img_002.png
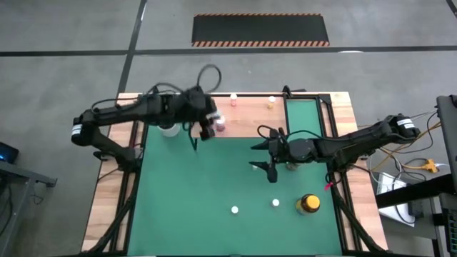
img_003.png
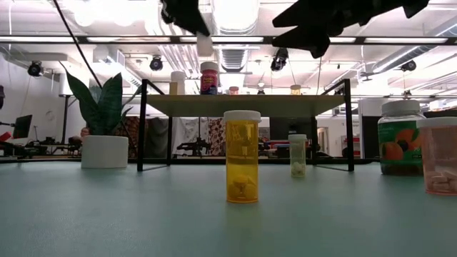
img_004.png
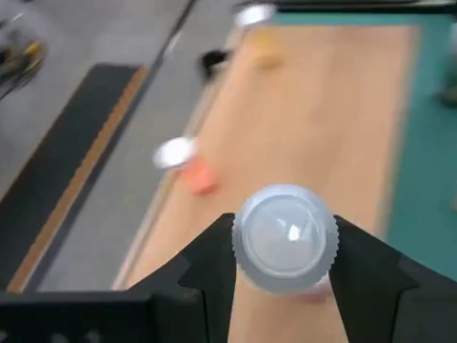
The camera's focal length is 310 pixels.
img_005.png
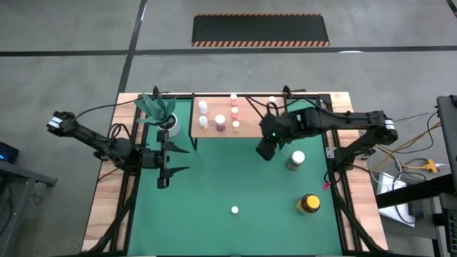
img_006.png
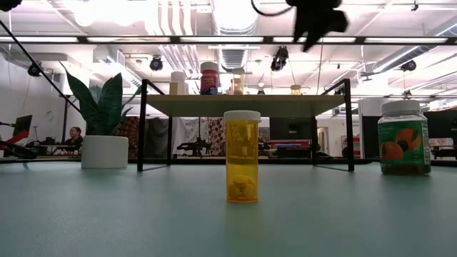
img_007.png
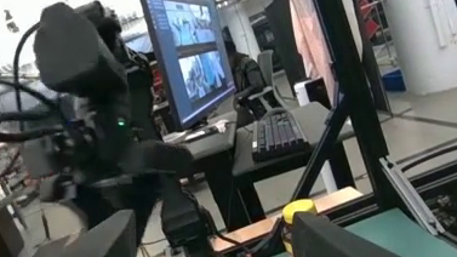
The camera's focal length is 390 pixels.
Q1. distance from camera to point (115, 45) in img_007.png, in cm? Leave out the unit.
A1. 42

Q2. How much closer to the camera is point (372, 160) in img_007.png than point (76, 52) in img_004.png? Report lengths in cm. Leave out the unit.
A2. 171

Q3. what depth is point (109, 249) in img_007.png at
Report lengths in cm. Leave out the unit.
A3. 8

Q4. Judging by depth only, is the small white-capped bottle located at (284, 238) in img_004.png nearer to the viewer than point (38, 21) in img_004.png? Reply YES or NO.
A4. YES.

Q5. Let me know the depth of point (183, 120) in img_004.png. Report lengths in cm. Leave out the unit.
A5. 172

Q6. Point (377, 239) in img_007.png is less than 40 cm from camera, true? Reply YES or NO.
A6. NO.

